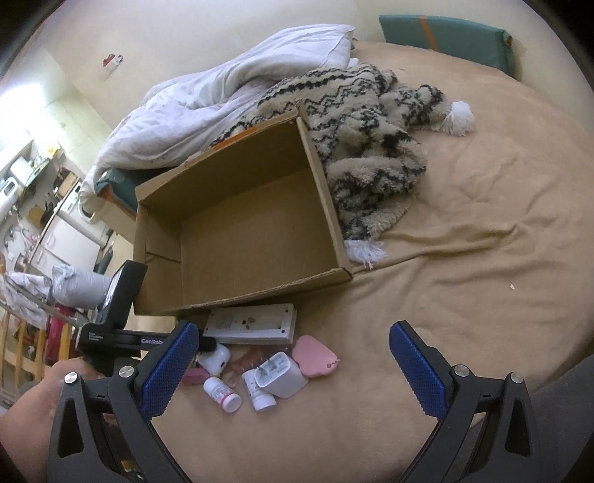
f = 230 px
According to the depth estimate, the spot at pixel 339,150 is 0.310 m from the camera.
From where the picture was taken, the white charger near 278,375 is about 0.199 m away.
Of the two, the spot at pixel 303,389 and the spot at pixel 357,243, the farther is the spot at pixel 357,243.
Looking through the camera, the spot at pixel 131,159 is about 0.479 m away.
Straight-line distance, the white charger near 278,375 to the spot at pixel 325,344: 0.065 m.
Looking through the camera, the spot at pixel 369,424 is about 0.174 m away.
